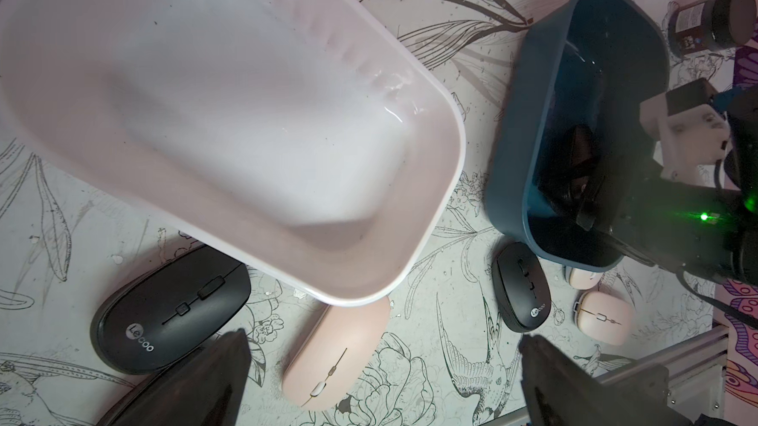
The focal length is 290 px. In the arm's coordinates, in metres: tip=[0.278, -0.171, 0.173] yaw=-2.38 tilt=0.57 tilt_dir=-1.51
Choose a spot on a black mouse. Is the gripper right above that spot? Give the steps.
Black mouse: pixel (519, 279)
Going straight down, the gripper lands at: (313, 243)
Error right in the picture ≈ 0.216 m
Error up in the picture ≈ -0.051 m
Picture right, in the arm's axes = (cos(yaw), sin(yaw)) = (cos(-2.38), sin(-2.38)) = (-0.724, -0.690)
Picture up, in the arm's axes = (-sin(yaw), cos(yaw)) = (0.690, -0.724)
Move = error right × picture right + error up × picture up = 0.216 × (-0.724, -0.690) + (-0.051) × (0.690, -0.724) = (-0.192, -0.112) m
Target = tip + move = (0.278, -0.171) + (-0.192, -0.112) = (0.086, -0.283) m
Distance to move = √((-0.192)² + (-0.112)²) = 0.222 m
Lined up (within 0.02 m)? 0.222 ≥ 0.02, so no
